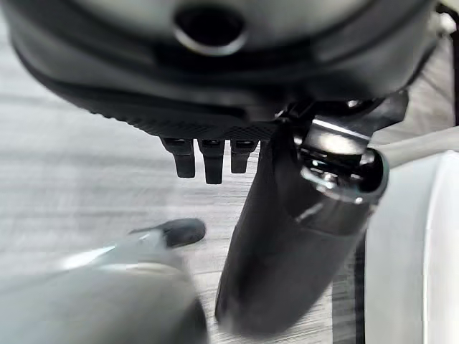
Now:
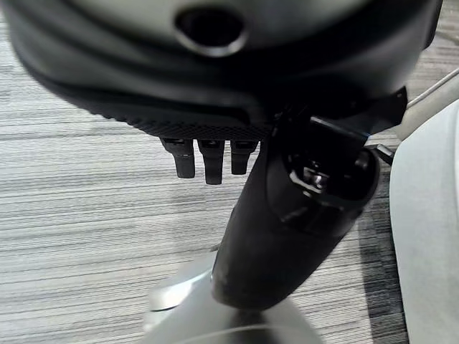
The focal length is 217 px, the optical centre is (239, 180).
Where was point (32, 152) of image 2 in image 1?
[28, 117]
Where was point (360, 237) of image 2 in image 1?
hidden
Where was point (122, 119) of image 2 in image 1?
on the gripper
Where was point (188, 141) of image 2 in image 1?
on the gripper
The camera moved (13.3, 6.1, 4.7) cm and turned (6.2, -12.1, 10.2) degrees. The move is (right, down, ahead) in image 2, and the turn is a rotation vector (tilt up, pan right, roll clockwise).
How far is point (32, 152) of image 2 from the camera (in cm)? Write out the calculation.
Same point in image 1: (28, 117)
Lens distortion: small
Corrected for the turn = (28, 117) rotated by (-6.2, 12.1, -10.2) degrees = (101, 177)
Disparity in x = 101 − 32 = 69 px
Pixels from centre = 101 − 239 = -138 px
Depth = (focal length × move right − pixels from centre × move ahead) ÷ disparity = (217 × 13.3 − (-138) × 4.7) ÷ 69 = (2886.1 − (-648.6)) ÷ 69 = 3534.7 ÷ 69 = 51.2 cm
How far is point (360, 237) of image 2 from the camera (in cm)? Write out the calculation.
Same point in image 1: hidden, so can't triangulate
Estimated depth ≈ 54.9 cm
